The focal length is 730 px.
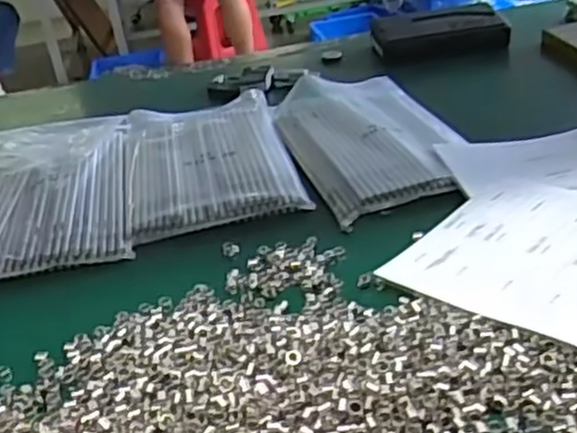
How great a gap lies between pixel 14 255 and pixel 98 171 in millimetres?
169

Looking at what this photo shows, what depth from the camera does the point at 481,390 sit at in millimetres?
479

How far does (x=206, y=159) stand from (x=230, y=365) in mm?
378

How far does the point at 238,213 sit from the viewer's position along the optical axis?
29.60 inches

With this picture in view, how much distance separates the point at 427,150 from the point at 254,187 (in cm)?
19.5

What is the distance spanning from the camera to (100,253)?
2.367 feet

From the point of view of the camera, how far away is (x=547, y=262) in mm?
586

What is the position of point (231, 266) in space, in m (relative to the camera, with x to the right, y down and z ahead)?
(-0.052, 0.046, 0.673)

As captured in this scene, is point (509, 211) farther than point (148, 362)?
Yes

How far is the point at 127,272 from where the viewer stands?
70.2 centimetres

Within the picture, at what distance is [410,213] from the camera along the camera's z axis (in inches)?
28.46

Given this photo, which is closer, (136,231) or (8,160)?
(136,231)

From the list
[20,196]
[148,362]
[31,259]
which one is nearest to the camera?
[148,362]

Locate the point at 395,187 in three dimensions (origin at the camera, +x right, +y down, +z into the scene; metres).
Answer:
(0.110, -0.029, 0.745)

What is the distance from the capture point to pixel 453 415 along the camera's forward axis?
18.47 inches

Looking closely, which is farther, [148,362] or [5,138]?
[5,138]

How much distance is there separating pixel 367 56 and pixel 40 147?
55.4 centimetres

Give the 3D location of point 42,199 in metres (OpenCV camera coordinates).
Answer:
(-0.266, -0.018, 0.814)

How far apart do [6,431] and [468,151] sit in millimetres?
533

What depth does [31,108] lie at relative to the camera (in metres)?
1.182

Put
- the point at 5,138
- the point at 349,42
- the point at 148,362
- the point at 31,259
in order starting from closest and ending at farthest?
1. the point at 148,362
2. the point at 31,259
3. the point at 5,138
4. the point at 349,42

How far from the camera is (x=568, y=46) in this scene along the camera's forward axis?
103.9 centimetres

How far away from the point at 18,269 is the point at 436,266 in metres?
0.396
